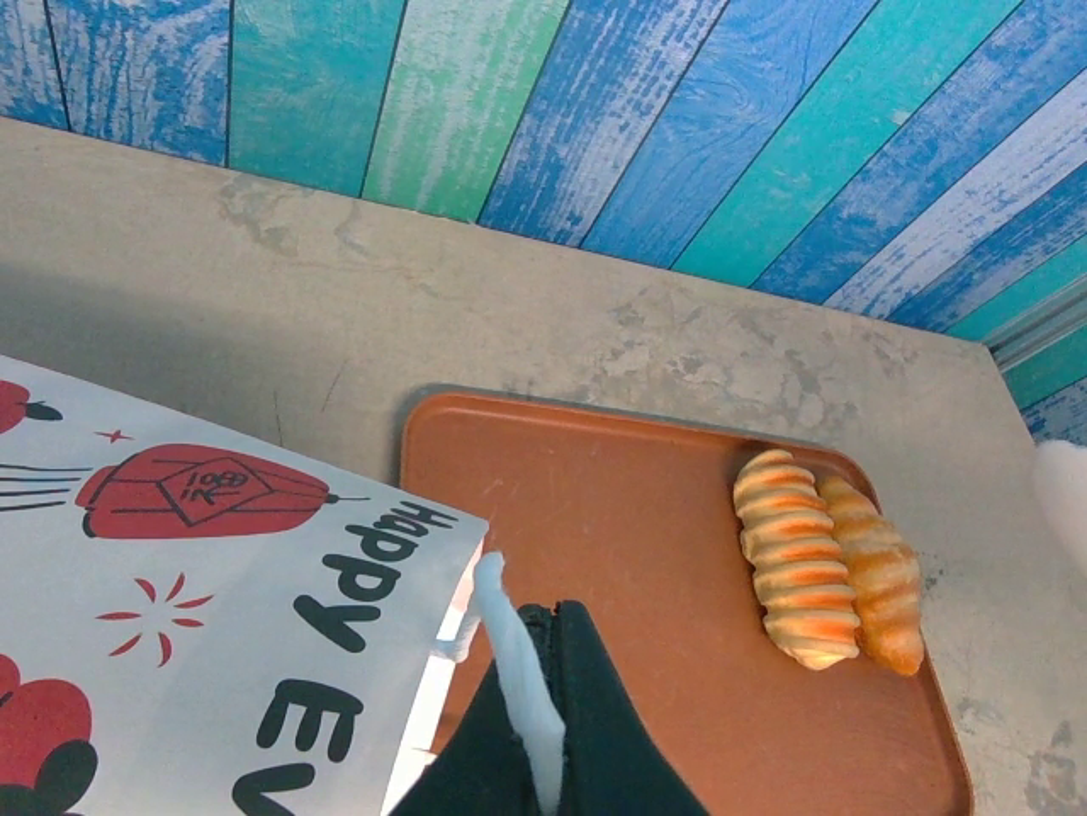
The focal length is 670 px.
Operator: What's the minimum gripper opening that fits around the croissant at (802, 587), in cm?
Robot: 6 cm.
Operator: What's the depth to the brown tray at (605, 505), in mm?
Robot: 434 mm.
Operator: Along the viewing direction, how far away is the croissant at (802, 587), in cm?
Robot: 42 cm.
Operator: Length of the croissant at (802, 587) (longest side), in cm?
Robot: 14 cm.
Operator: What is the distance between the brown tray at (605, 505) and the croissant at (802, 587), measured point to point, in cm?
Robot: 13 cm.
